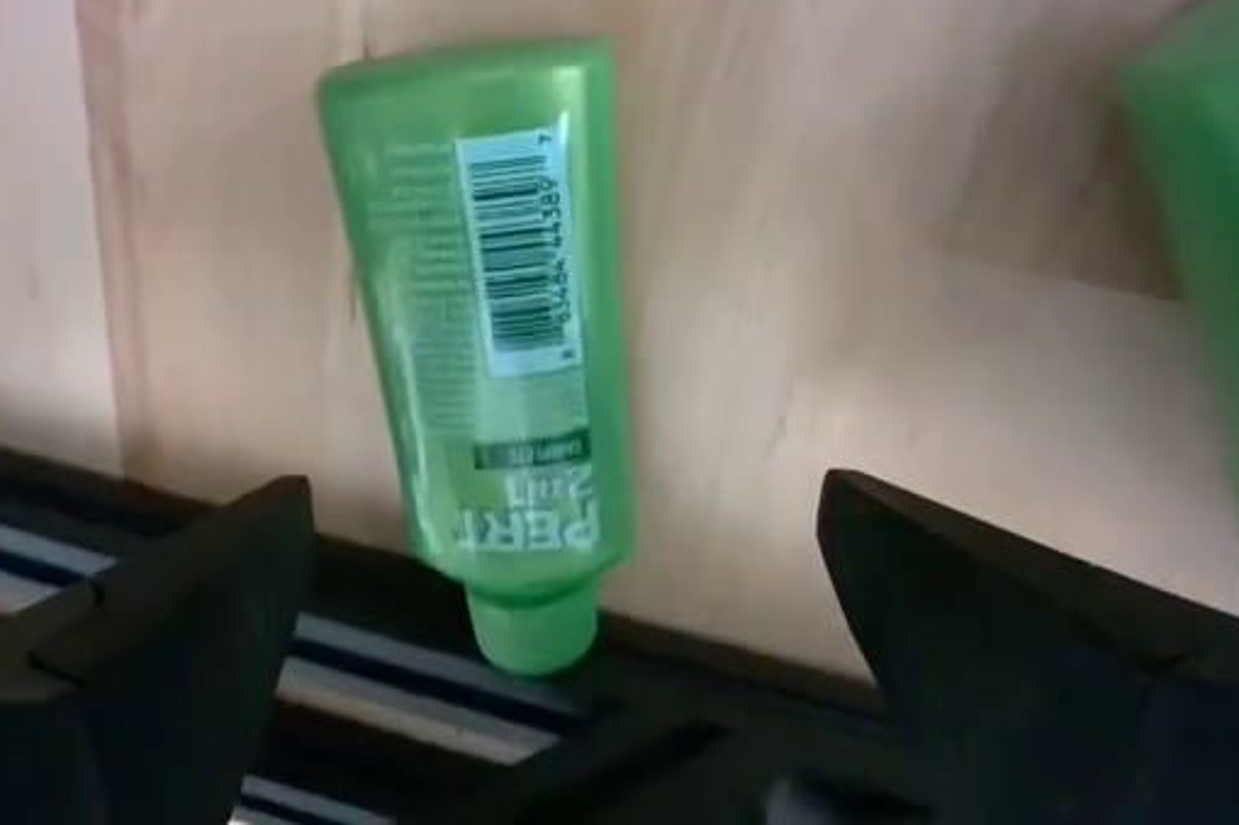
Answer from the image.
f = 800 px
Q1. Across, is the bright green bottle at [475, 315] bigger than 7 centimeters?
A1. No.

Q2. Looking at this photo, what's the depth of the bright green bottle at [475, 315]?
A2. 0.103 meters.

